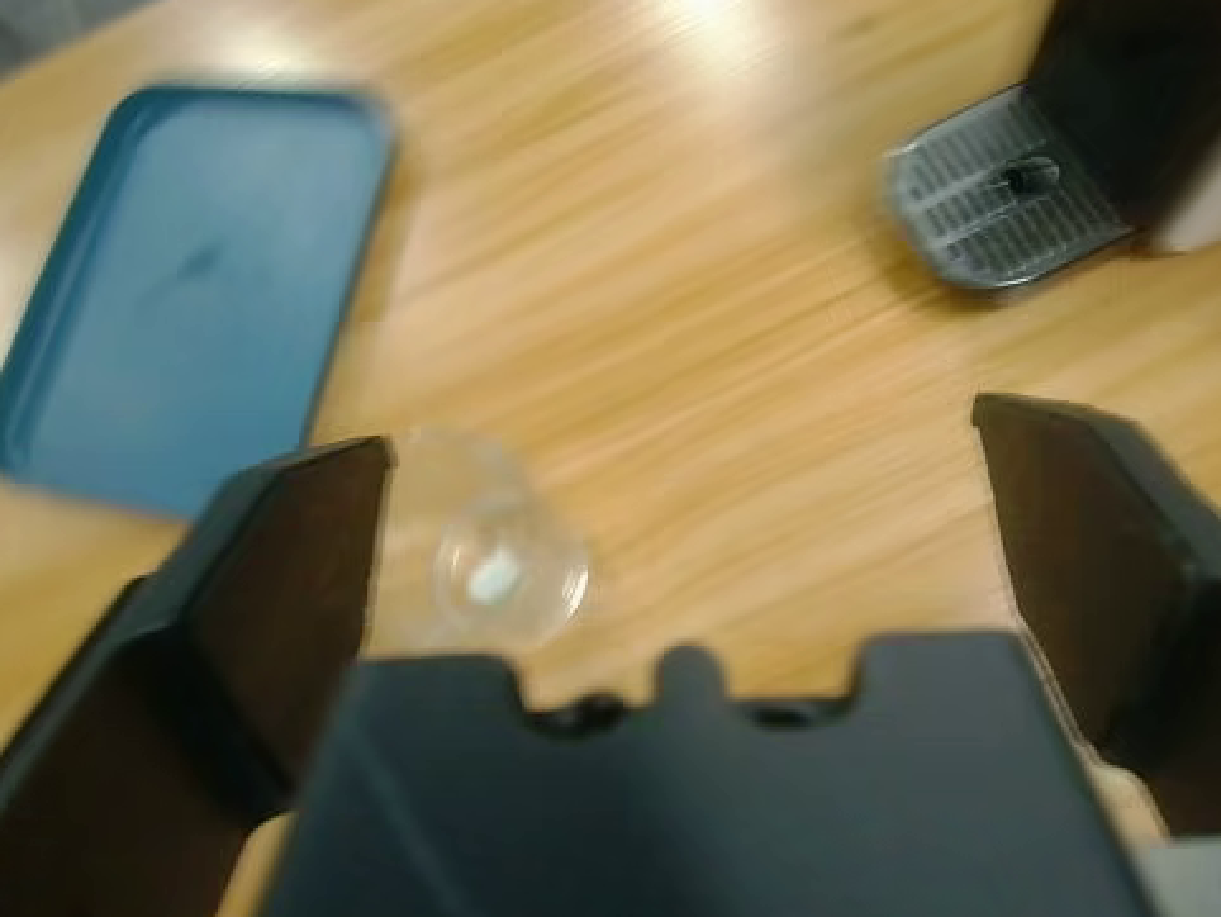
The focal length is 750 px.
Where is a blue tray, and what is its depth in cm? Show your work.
Pixel: (176, 335)
Edges: (121, 502), (248, 93)
Size in the image = sqrt((248 - 121)^2 + (502 - 93)^2) = 428 px
Real size ≈ 22.6 cm
Distance from the camera = focal length * real size / size in the image = 750 * 22.6 / 428 = 39.6 cm
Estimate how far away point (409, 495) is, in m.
0.34
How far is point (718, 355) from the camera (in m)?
0.34
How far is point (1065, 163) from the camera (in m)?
0.31
